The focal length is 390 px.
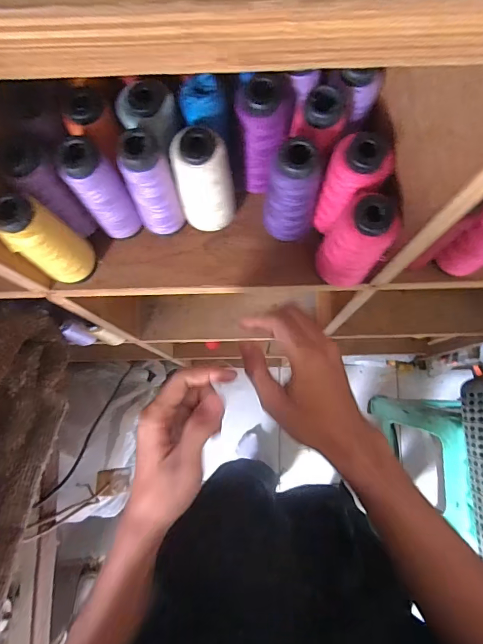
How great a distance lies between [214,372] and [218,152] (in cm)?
17.2

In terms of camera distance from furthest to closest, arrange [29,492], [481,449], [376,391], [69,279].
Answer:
[376,391] → [481,449] → [29,492] → [69,279]

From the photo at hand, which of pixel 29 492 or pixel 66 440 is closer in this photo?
pixel 29 492

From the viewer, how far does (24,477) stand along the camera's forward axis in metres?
0.463

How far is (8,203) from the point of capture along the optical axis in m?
0.291

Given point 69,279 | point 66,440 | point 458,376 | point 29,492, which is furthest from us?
point 458,376

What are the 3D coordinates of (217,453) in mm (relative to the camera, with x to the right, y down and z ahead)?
(-77, 428, 1271)

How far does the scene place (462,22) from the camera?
12.0cm

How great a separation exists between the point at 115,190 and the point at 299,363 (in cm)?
21.3

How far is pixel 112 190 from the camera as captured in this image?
13.07 inches

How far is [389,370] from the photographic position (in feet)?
4.405

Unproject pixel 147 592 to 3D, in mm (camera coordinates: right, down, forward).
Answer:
(-74, 213, 308)

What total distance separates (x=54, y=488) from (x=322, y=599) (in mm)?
539

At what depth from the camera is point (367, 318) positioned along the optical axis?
29.31 inches

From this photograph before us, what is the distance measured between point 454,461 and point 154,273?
77.6cm

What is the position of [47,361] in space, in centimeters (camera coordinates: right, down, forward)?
(-25.5, 5.2, 51.3)

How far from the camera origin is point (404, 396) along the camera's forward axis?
1296mm

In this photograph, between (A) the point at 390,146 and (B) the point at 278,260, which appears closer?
(A) the point at 390,146

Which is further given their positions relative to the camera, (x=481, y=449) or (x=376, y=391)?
(x=376, y=391)

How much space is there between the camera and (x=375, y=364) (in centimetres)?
133.5

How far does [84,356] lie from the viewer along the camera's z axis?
1054 millimetres

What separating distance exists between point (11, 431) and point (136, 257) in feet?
0.850

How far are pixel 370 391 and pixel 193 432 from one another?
1241mm
